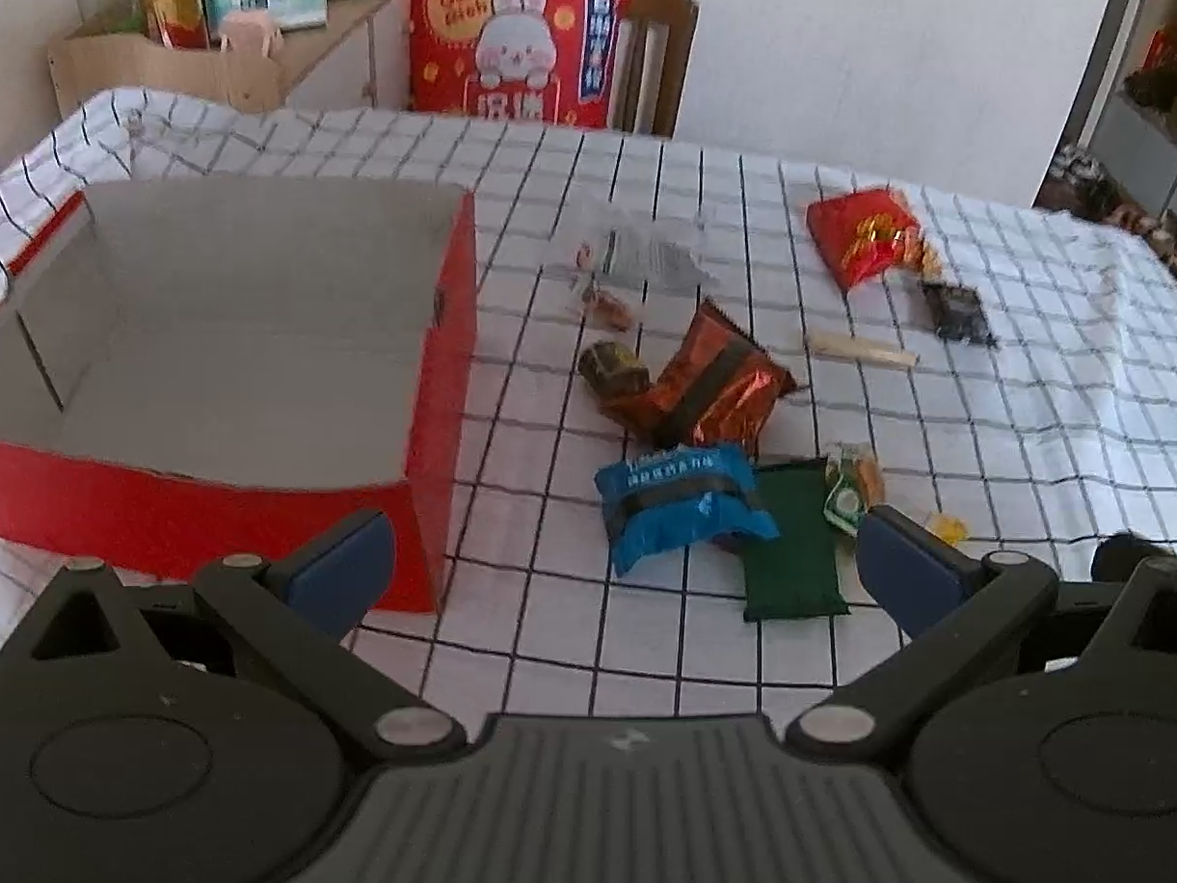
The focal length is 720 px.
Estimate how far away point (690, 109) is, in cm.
128.1
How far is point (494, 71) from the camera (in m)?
1.068
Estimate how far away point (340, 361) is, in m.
0.422
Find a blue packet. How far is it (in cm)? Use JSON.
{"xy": [680, 497], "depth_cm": 33.4}
